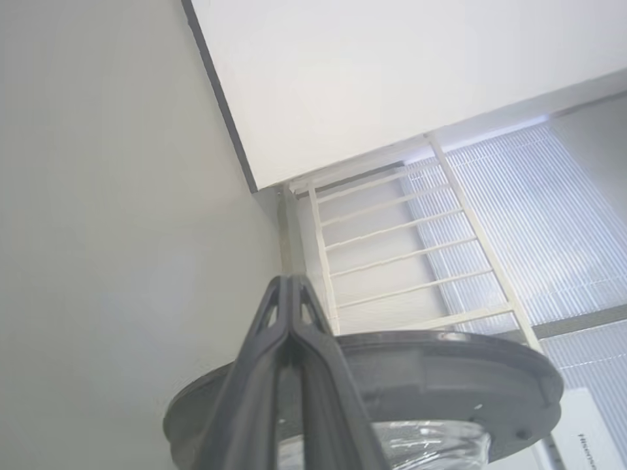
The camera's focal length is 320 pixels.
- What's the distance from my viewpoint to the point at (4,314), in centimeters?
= 41.1
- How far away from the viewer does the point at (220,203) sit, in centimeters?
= 119.6
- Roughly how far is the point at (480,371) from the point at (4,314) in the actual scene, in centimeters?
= 57.8
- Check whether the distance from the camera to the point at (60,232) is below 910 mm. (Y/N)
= Y
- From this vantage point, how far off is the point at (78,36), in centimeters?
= 69.7
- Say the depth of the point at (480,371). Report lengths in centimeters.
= 24.5
